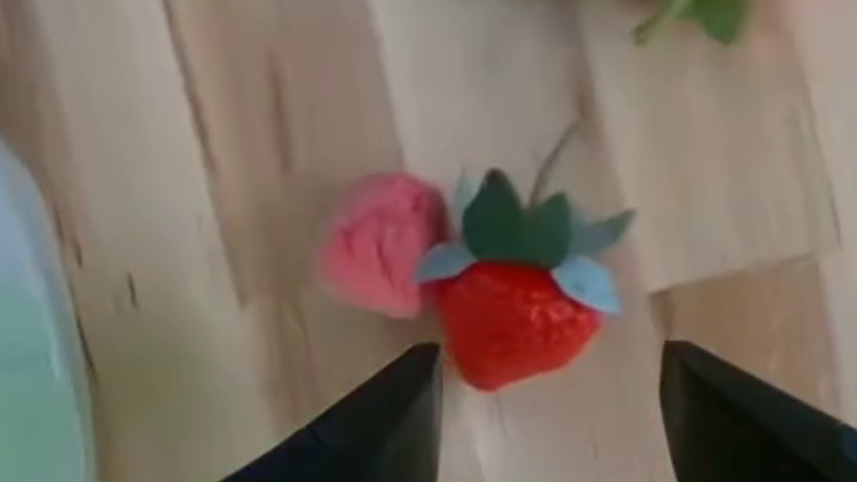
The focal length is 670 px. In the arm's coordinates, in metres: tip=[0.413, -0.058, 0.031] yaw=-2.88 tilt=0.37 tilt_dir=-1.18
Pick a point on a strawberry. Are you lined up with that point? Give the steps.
Strawberry: pixel (521, 292)
Where the gripper would land: (555, 359)
Error right in the image: about -0.006 m
Error up in the image: about 0.012 m
Image right, in the arm's axes = (cos(yaw), sin(yaw)) = (cos(-2.88), sin(-2.88)) = (-0.966, -0.259)
Image up, in the arm's axes = (-sin(yaw), cos(yaw)) = (0.259, -0.966)
Move = error right * image right + error up * image up = -0.006 * (-0.966, -0.259) + 0.012 * (0.259, -0.966) = (0.009, -0.010) m
Target = tip + move = (0.413, -0.058) + (0.009, -0.010) = (0.422, -0.068) m
Length of the move = sqrt(0.009^2 + (-0.010)^2) = 0.013 m
Lined up (within 0.02 m)? 0.013 < 0.02, so yes
